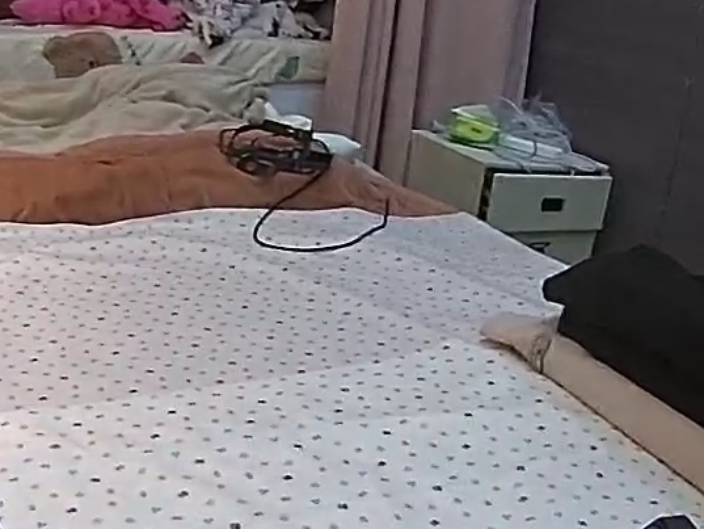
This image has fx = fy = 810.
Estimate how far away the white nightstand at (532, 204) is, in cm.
197.7
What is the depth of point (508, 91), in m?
2.020
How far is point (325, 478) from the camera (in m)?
0.563
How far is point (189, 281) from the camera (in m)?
0.916
